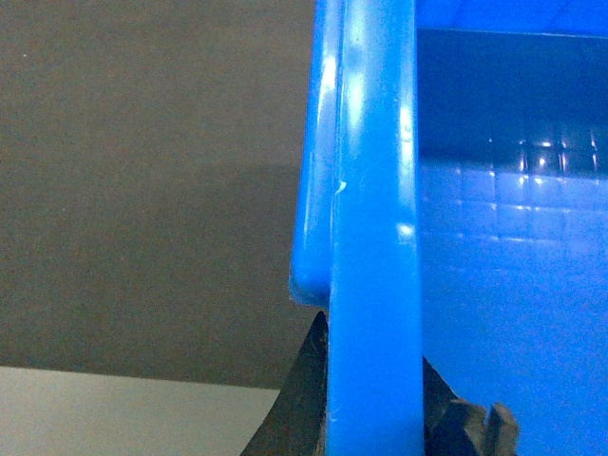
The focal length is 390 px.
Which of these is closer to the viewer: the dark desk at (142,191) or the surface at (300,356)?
The surface at (300,356) is in front.
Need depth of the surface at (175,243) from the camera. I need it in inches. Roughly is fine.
13 in.
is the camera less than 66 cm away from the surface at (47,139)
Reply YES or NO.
YES
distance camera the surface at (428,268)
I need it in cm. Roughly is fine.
Close to 23 cm.
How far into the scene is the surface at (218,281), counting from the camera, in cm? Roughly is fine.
Depth: 31 cm.
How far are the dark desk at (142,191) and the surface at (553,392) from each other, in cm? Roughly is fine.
roughly 34 cm
